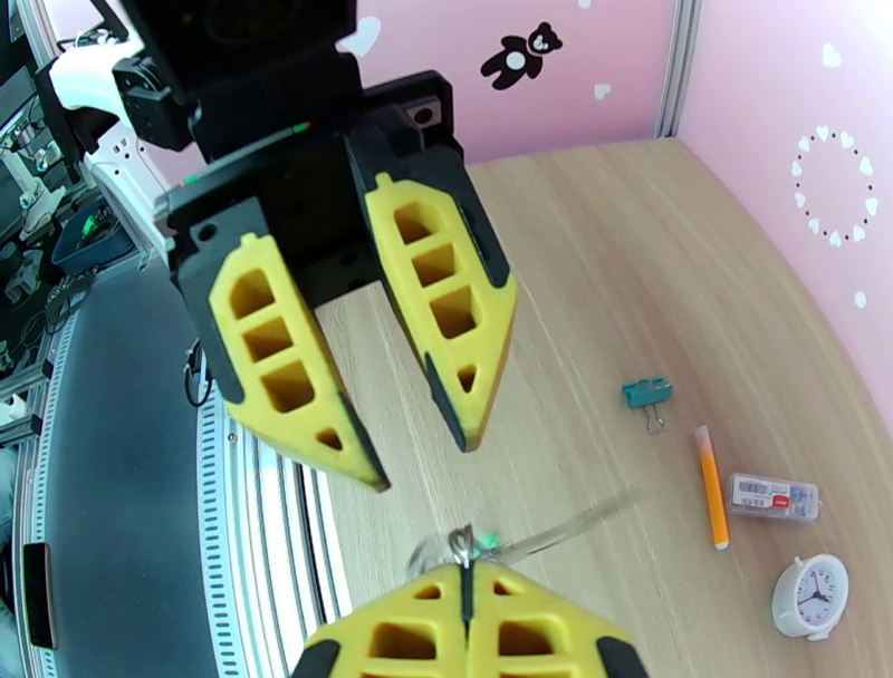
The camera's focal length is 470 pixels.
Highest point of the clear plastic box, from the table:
0.019 meters
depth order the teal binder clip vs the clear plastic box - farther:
the teal binder clip
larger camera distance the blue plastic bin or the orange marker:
the blue plastic bin
